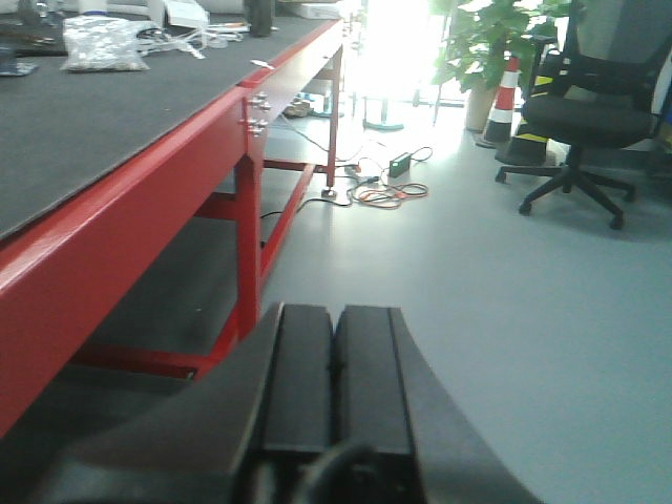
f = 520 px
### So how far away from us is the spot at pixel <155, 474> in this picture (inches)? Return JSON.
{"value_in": 2.4}

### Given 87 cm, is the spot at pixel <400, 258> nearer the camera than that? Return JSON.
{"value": false}

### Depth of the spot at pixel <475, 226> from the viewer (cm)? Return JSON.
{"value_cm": 225.7}

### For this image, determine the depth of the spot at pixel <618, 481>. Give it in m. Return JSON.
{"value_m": 1.146}

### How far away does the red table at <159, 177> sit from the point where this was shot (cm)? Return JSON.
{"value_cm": 53.6}

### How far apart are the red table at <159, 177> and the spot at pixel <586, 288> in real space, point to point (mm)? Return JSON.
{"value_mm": 1734}

